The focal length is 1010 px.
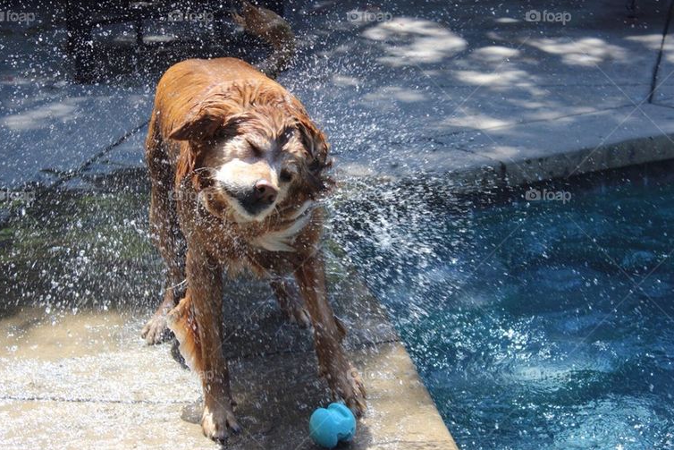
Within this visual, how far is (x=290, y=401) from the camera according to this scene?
3.43 m

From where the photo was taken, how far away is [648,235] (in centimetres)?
530

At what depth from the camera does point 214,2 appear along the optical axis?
26.4 feet

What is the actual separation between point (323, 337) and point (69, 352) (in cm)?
102

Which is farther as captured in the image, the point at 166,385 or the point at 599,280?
the point at 599,280

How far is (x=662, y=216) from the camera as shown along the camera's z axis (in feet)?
18.0

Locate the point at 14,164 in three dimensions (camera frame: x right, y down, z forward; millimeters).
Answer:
(-1833, -346, 5779)

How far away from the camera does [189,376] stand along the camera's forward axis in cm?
367

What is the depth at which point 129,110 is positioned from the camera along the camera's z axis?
21.9ft

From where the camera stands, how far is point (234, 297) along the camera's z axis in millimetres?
4194

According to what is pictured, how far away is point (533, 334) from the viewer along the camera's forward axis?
449 centimetres

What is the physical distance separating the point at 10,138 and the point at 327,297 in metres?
3.35

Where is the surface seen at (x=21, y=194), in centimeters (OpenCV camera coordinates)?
(-164, -16, 528)

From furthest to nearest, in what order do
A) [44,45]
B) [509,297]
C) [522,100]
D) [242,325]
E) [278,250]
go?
[44,45]
[522,100]
[509,297]
[242,325]
[278,250]

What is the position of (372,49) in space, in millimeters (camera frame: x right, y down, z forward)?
(275, -1363, 7854)

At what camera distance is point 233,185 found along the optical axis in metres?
2.81

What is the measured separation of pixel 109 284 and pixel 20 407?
97 cm

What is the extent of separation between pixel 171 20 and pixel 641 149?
4597 mm

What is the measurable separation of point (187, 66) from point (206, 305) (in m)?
1.13

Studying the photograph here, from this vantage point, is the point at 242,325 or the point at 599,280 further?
the point at 599,280

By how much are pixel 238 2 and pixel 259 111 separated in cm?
526

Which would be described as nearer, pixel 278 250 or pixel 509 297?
pixel 278 250

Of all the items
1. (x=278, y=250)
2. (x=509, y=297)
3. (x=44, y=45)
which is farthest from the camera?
(x=44, y=45)
